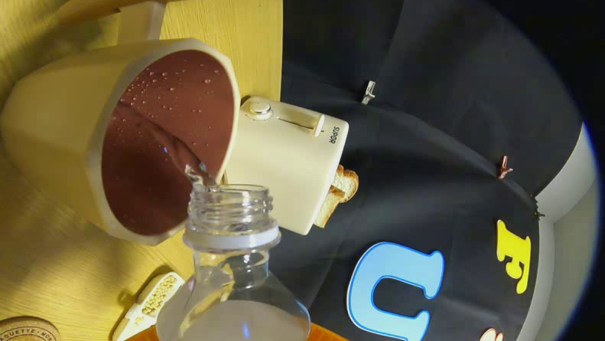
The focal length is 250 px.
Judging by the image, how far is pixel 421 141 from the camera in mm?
924

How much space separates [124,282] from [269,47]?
504 mm

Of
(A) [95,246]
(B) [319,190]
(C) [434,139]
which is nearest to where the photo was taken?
(A) [95,246]

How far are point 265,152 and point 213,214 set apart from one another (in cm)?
23.9

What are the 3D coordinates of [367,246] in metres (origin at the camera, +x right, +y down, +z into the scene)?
(0.184, 0.221, 0.634)

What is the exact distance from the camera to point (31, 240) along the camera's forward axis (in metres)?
0.086

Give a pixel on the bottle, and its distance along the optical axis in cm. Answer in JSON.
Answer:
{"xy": [233, 336], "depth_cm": 6.5}

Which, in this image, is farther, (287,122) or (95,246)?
(287,122)

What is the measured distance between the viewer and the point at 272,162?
0.313m

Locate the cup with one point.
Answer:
(110,136)

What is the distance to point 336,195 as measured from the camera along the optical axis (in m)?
0.364

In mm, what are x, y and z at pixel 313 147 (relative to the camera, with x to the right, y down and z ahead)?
(14, -33, 309)

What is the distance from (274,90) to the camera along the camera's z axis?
0.543 metres

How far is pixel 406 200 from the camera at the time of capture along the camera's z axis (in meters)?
0.752

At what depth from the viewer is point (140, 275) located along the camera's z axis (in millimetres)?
224

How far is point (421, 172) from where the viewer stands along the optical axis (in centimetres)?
84.0

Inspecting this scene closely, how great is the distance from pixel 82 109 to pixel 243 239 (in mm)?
65

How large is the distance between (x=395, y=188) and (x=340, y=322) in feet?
1.593

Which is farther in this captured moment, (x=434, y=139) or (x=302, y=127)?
(x=434, y=139)
